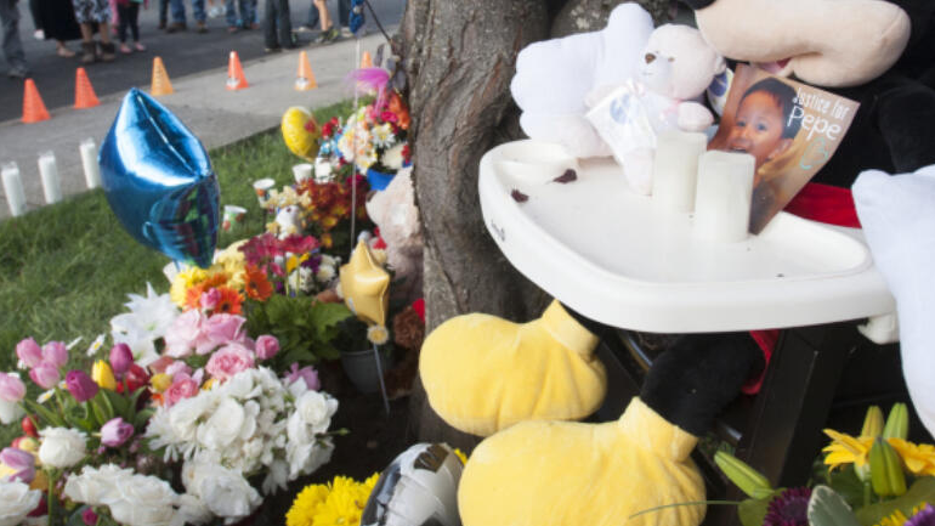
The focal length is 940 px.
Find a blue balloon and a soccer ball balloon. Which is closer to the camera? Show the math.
Blue balloon: at (160, 180), depth ≈ 128.8 cm
Soccer ball balloon: at (411, 520), depth ≈ 104.7 cm
Comparison: 104.7 < 128.8
Answer: soccer ball balloon
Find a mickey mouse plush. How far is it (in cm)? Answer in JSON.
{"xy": [904, 164], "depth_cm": 88.9}
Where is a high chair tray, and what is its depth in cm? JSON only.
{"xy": [664, 253], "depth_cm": 86.2}
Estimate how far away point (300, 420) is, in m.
1.300
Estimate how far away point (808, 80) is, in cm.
99.3
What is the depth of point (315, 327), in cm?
157.7
